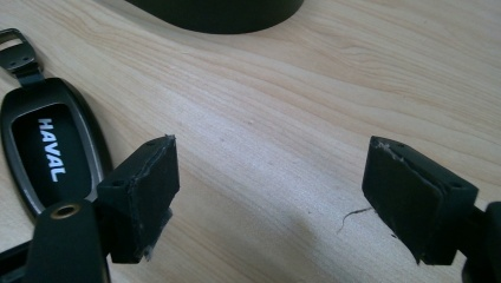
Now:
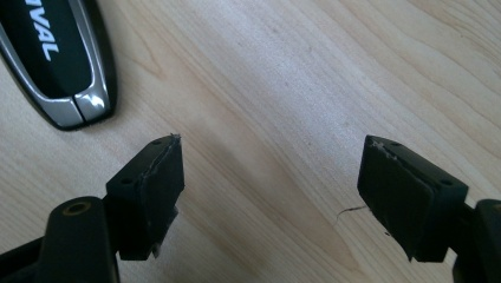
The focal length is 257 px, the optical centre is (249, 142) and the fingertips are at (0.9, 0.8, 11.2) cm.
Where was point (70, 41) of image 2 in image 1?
[75, 161]
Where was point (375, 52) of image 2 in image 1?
[339, 122]
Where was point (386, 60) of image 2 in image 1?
[352, 126]
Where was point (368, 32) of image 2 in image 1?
[327, 109]
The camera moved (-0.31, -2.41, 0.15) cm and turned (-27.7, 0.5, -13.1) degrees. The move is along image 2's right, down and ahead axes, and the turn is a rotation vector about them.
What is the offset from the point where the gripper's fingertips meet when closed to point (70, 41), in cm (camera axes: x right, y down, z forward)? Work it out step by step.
Same point in image 1: (75, 161)
Lens distortion: small
Corrected for the turn = (75, 161) rotated by (27.7, -0.5, 13.1) degrees = (64, -17)
Parallax in y = -17 − 41 = -58 px
Pixels from centre = -17 − 142 = -159 px
Depth = (focal length × move down − pixels from centre × move ahead) / parallax = (257 × (-2.41) − (-159) × 0.15) / (-58) = (-619.37 − (-23.85)) / (-58) = -595.52 / (-58) = 10.3 cm
Right of the camera = (x − centre x) × depth / focal length = (70 − 249) × 10.3 / 257 = -7.2 cm
Down from the camera = (y − centre y) × depth / focal length = (41 − 142) × 10.3 / 257 = -4.0 cm
Offset = (right, down, depth) − fingertips = (-7.2, -4.0, 10.3) − (0.9, 0.8, 11.2) = (-8.1, -4.8, -0.9) cm
Between the fingers? no
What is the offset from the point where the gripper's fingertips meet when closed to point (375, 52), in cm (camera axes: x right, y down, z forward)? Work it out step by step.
Same point in image 1: (339, 122)
Lens distortion: small
Corrected for the turn = (339, 122) rotated by (27.7, -0.5, 13.1) degrees = (368, 8)
Parallax in y = 8 − 52 = -44 px
Pixels from centre = 8 − 142 = -134 px
Depth = (focal length × move down − pixels from centre × move ahead) / parallax = (257 × (-2.41) − (-134) × 0.15) / (-44) = (-619.37 − (-20.1)) / (-44) = -599.27 / (-44) = 13.6 cm
Right of the camera = (x − centre x) × depth / focal length = (375 − 249) × 13.6 / 257 = 6.7 cm
Down from the camera = (y − centre y) × depth / focal length = (52 − 142) × 13.6 / 257 = -4.8 cm
Offset = (right, down, depth) − fingertips = (6.7, -4.8, 13.6) − (0.9, 0.8, 11.2) = (5.8, -5.6, 2.4) cm
Between the fingers? no
